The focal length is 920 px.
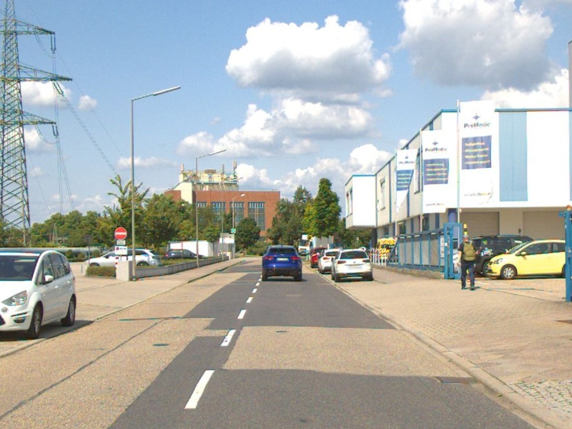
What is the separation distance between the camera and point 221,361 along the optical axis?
42.7ft

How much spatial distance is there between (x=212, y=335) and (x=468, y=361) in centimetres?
572

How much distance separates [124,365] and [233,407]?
418 cm

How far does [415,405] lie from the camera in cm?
981

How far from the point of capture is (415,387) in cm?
1109

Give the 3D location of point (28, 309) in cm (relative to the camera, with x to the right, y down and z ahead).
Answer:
(-479, 169, 1700)

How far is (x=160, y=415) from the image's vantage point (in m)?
8.93

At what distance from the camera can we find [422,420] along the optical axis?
871 cm

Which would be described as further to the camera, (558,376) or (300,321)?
(300,321)

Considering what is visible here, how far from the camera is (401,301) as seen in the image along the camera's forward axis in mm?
27351

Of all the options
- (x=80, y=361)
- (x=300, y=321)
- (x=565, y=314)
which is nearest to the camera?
(x=80, y=361)

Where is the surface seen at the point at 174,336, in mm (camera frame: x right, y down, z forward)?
(-2126, 2217, 17475)

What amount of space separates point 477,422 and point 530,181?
58646 mm

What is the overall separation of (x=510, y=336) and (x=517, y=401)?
19.4 ft

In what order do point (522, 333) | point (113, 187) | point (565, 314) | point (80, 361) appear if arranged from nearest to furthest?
1. point (80, 361)
2. point (522, 333)
3. point (565, 314)
4. point (113, 187)

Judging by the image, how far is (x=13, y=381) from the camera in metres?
12.1

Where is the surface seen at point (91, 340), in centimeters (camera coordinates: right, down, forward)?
(-373, 231, 1754)

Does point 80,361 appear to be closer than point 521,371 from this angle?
No

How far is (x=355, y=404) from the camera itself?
965cm

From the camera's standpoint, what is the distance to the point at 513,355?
528 inches

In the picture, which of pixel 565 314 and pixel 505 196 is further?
pixel 505 196

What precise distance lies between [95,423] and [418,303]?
18049 millimetres

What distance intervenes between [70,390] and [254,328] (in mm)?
8281
